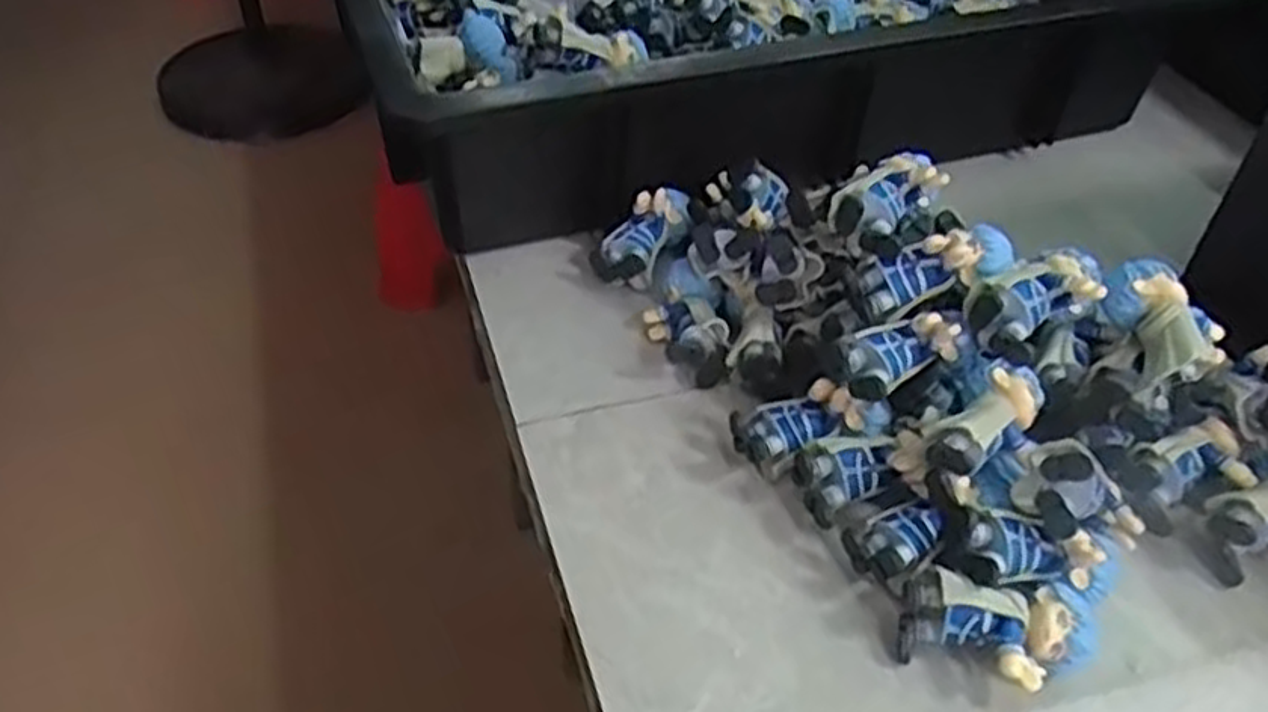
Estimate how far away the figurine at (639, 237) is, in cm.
47.4
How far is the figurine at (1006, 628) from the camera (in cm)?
33.5
